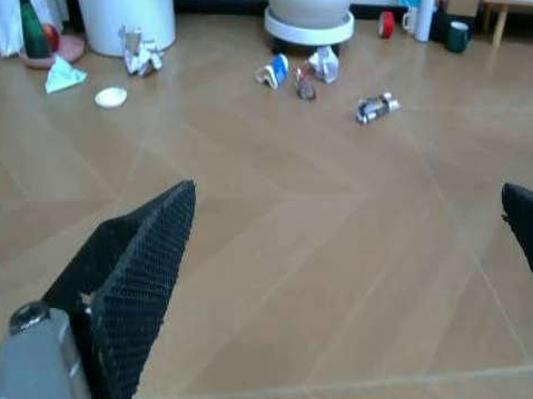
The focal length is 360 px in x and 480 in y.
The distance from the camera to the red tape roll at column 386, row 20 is 167.6 centimeters.
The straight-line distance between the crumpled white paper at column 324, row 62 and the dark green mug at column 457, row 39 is 71.0 centimeters.
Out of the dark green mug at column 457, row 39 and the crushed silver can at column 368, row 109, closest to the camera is the crushed silver can.
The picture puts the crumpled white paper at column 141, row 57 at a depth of 126.1 centimeters.
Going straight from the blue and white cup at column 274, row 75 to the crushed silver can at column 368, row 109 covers 35.6 centimeters.
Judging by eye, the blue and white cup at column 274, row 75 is 126.1 centimeters from the camera.
